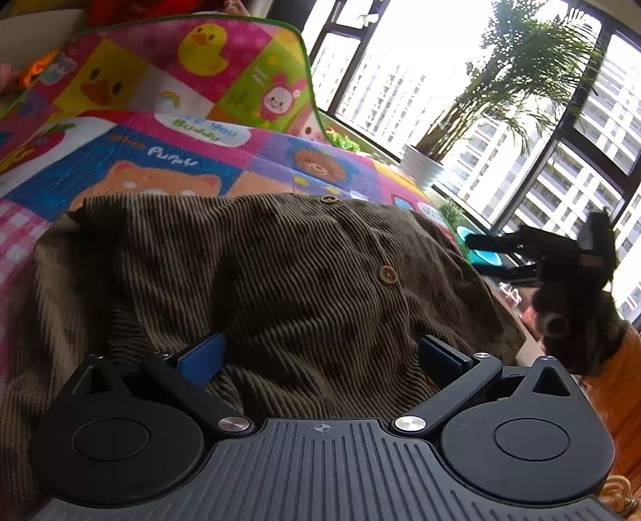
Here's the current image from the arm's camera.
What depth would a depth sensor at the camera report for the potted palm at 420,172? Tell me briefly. That's 70.2 inches.
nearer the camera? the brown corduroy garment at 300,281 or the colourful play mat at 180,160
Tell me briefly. I'd say the brown corduroy garment.
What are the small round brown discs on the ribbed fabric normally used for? They are buttons, normally used to fasten a garment closed.
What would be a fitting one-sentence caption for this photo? A gripper reaches towards a brown corduroy garment lying on a colourful cartoon mat beside tall windows.
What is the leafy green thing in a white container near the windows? It is a potted plant with long, palm-like leaves.
